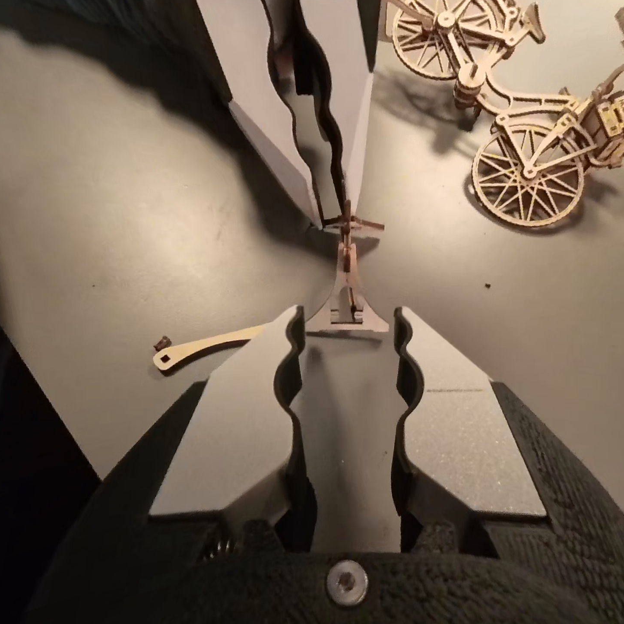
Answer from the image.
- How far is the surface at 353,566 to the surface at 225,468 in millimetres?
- about 33mm
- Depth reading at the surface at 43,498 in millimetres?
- about 192mm
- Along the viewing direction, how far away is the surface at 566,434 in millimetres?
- about 144mm
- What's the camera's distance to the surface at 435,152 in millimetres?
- about 225mm
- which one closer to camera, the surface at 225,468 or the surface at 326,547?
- the surface at 225,468
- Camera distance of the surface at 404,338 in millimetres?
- about 117mm
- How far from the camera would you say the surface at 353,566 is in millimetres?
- about 49mm
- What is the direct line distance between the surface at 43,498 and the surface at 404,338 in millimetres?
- about 208mm
